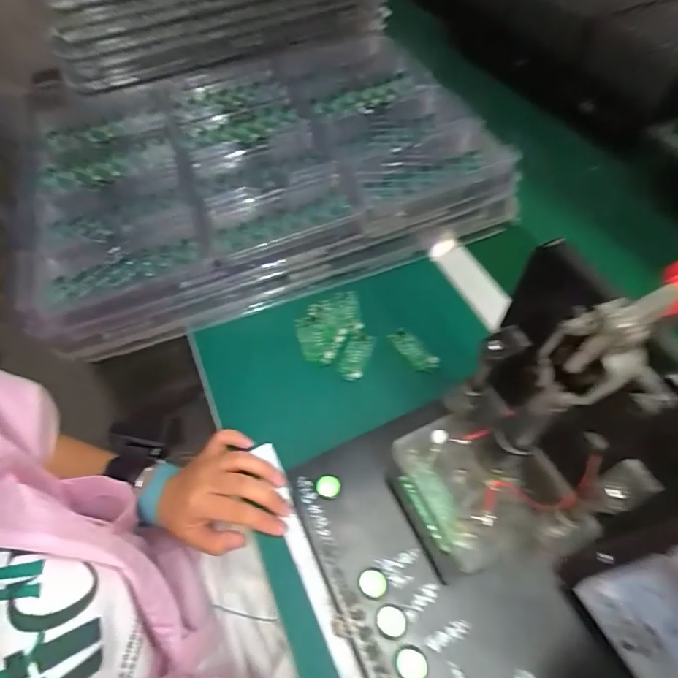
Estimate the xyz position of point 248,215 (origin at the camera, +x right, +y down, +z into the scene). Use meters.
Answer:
(-0.105, -0.143, 0.496)

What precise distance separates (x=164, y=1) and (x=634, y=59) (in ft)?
2.284

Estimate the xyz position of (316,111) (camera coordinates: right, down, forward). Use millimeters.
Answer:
(-31, -314, 589)

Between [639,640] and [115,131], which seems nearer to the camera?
[639,640]

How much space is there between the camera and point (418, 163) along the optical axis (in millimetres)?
523

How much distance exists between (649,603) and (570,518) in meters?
0.065

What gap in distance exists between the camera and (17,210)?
0.512m

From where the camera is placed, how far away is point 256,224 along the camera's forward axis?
1.603ft

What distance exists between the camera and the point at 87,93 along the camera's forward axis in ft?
2.178

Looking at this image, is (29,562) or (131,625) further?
(131,625)

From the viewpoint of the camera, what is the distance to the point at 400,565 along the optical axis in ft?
0.955

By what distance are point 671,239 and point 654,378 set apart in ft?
1.949

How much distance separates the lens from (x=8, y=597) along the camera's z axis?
0.222 metres

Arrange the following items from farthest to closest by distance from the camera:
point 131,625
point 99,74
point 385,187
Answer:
point 99,74
point 385,187
point 131,625

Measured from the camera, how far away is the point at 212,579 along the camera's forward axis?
0.473 m

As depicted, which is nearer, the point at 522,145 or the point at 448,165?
the point at 448,165

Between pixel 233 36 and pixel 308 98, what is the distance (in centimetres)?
19.0

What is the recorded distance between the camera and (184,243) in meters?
0.466

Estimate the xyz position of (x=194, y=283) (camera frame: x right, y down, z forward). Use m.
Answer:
(-0.150, -0.057, 0.444)

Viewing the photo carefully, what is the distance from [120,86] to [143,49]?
0.216ft

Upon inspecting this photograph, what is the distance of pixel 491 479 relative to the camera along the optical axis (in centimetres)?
24.8

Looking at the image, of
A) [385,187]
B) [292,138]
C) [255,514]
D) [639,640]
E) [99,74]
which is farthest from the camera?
[99,74]

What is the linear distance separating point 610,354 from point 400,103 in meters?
0.549
